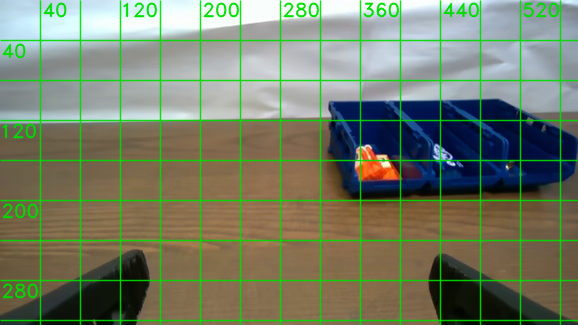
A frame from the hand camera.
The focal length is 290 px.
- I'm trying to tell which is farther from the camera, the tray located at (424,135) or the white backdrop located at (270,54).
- the white backdrop
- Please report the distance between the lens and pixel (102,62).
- 20.8 inches
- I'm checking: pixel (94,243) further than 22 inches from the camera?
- nope
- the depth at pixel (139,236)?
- 13.0 inches
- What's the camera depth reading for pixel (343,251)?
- 12.4 inches
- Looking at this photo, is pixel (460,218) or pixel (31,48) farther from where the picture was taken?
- pixel (31,48)
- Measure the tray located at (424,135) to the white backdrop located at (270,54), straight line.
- 12.1 inches
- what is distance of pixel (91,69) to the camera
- 21.0 inches
